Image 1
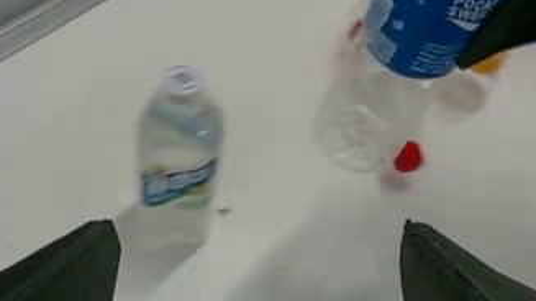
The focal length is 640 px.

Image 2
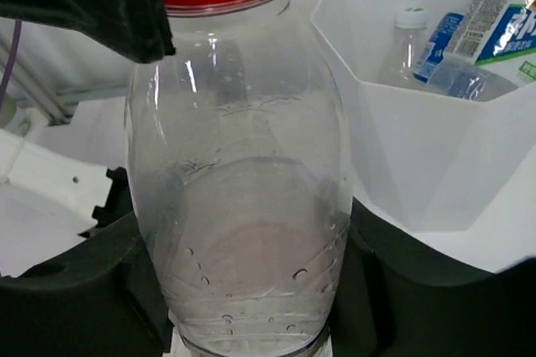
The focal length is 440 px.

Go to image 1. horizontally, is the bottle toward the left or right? left
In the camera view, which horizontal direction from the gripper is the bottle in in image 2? right
